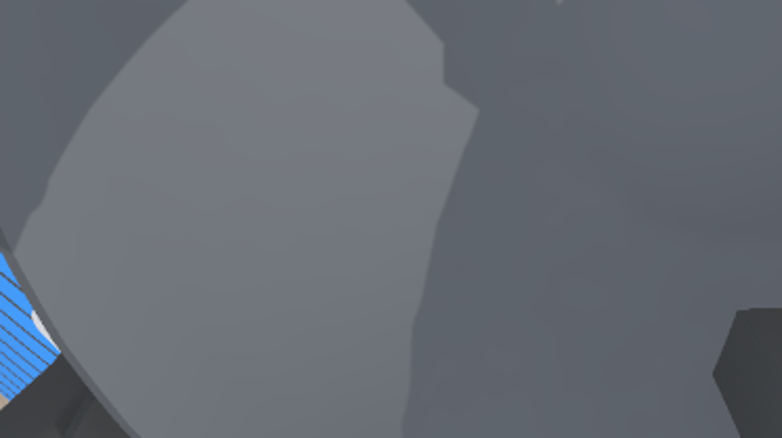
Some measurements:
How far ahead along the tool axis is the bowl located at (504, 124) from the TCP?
2.8 centimetres

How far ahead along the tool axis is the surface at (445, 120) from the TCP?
2.5 centimetres

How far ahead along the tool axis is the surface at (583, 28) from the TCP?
2.7 centimetres

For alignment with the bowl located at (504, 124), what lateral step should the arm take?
Right 1.0 centimetres

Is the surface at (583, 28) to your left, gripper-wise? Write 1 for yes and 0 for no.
0

